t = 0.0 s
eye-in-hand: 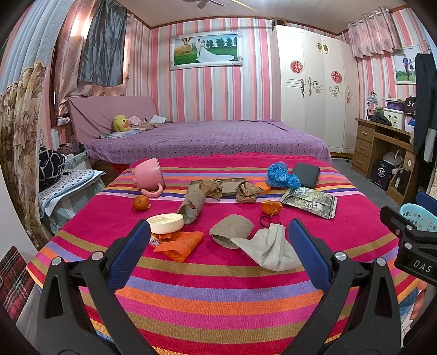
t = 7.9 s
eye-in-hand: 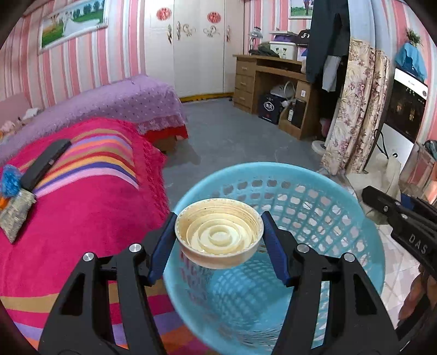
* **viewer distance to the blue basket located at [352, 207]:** 0.173 m
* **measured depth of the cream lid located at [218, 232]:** 0.105 m
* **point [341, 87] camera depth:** 0.934 m
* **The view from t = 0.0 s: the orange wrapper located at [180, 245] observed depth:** 0.201 m
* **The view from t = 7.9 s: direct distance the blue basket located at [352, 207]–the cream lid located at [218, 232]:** 0.195 m
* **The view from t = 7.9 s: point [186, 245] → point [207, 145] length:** 1.222 m
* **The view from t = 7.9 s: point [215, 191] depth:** 0.213 m
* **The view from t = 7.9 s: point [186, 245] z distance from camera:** 0.092 m
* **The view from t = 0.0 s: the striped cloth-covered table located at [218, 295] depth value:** 0.157 m
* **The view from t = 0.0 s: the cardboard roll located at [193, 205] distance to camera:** 0.276 m
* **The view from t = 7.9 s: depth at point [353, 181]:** 0.142 m
